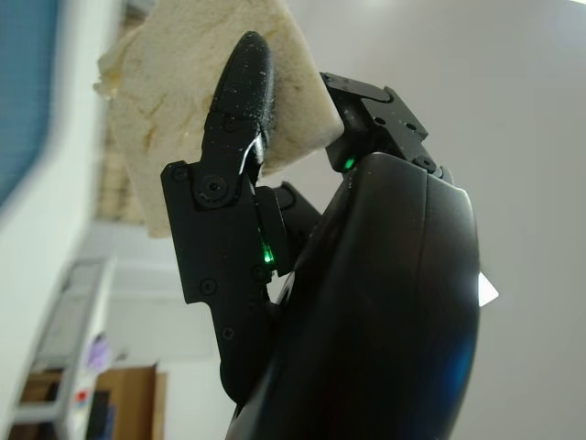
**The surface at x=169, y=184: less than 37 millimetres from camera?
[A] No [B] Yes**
A

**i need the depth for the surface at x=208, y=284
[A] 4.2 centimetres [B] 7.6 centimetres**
B

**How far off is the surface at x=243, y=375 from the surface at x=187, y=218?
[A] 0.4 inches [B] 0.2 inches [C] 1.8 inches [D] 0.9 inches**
C

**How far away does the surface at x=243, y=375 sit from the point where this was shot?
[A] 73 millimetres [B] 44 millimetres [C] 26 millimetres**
A

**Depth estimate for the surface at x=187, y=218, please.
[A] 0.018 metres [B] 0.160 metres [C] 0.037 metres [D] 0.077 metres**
D

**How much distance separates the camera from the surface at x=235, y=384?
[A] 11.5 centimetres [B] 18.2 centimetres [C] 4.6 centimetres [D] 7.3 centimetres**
D

